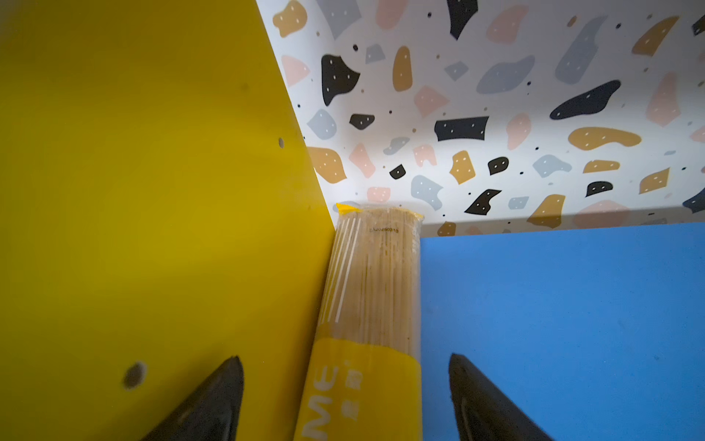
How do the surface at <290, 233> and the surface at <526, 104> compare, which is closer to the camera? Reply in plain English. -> The surface at <290, 233>, I think.
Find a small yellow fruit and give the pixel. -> No small yellow fruit in view, so I can't say.
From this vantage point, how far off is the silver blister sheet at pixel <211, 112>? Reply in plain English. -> I'd need a view that shows the silver blister sheet, and this one doesn't.
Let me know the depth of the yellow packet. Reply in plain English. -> It's 18.7 centimeters away.
